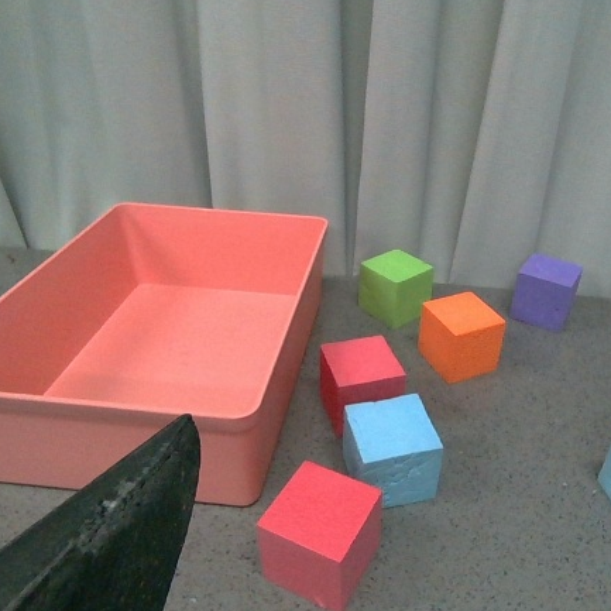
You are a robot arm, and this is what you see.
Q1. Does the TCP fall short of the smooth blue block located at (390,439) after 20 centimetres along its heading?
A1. yes

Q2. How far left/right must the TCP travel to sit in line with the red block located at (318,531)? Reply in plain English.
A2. I need to move sideways to line up with the red block located at (318,531), and the move is 4.7 centimetres left.

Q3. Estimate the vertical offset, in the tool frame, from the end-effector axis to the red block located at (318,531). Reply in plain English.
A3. The gripper's vertical error to the red block located at (318,531), expressed in its own frame, is 20.5 centimetres down.

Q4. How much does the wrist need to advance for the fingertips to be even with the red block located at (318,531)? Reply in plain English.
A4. Along where the gripper points, the separation between its tips and the red block located at (318,531) is 15.5 centimetres.

